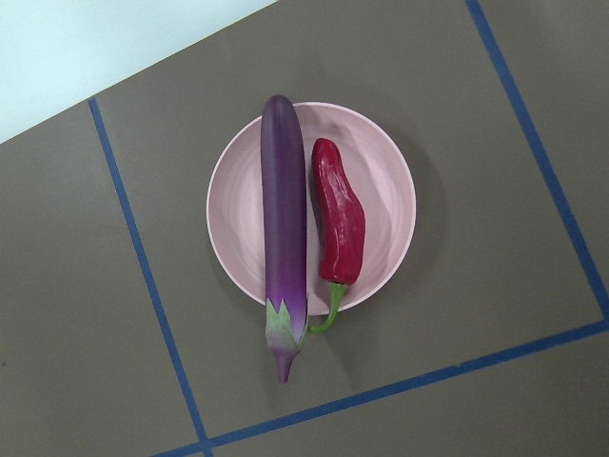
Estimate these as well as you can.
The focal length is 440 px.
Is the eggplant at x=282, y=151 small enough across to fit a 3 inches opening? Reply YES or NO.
YES
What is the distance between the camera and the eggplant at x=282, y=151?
Somewhere near 15.9 inches.
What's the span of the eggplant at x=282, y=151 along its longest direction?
Best guess, 10.2 inches.
